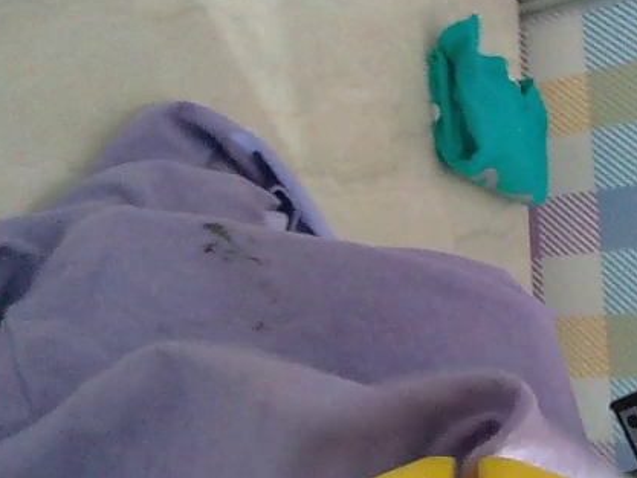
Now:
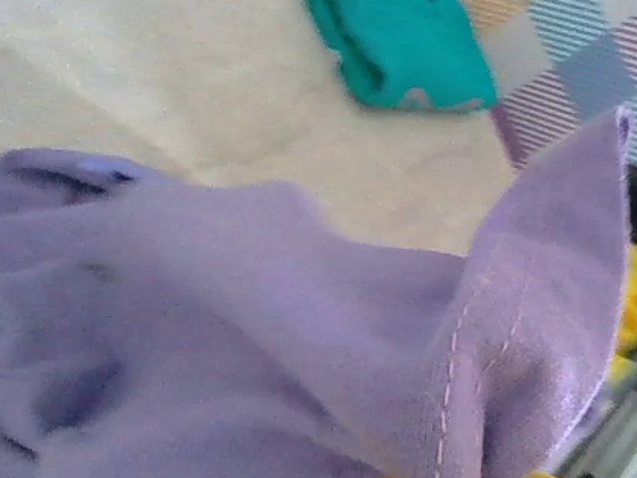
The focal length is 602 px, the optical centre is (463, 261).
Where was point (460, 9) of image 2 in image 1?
[542, 112]
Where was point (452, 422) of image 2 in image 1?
moved
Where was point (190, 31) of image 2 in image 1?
[337, 44]
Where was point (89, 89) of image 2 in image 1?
[246, 65]
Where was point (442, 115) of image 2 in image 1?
[494, 196]
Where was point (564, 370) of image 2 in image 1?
moved
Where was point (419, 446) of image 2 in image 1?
moved
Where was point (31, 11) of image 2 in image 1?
out of view
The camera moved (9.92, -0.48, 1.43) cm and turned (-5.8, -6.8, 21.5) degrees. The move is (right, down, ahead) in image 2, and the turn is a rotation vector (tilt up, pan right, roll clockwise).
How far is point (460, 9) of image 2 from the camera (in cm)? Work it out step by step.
Match in image 1: (542, 112)
Lens distortion: small
Without the rotation = (542, 112) rotated by (5.8, 6.8, -21.5) degrees = (543, 10)
Parallax in x = 543 − 460 = 83 px
Pixels from centre = 543 − 463 = 80 px
Depth = (focal length × move right − pixels from centre × move ahead) / parallax = (602 × 9.92 − 80 × 1.43) / 83 = (5971.84 − 114.4) / 83 = 5857.44 / 83 = 70.6 cm
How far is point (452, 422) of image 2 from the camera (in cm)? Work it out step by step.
Match in image 1: it moved, so can't triangulate
Depth by eye ≈ 7.1 cm
